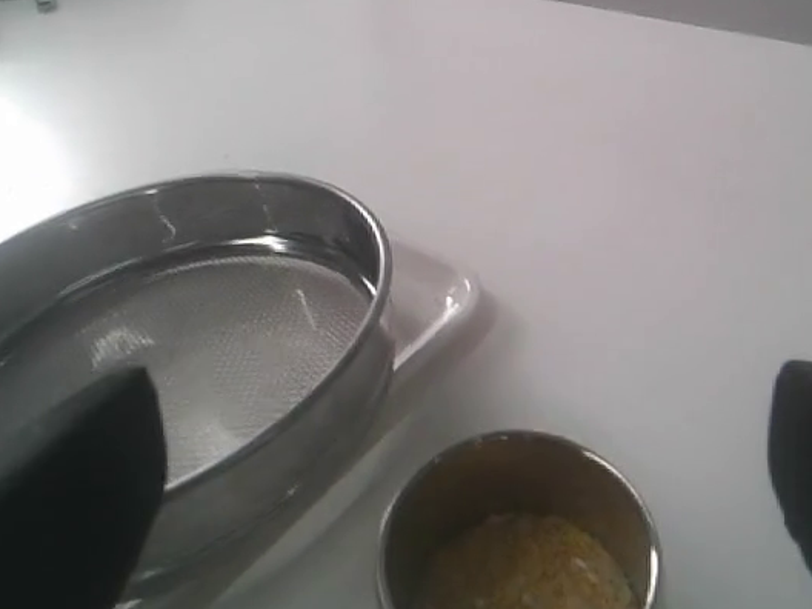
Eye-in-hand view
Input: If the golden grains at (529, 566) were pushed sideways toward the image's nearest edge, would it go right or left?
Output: Right.
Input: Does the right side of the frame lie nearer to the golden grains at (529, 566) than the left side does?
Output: Yes.
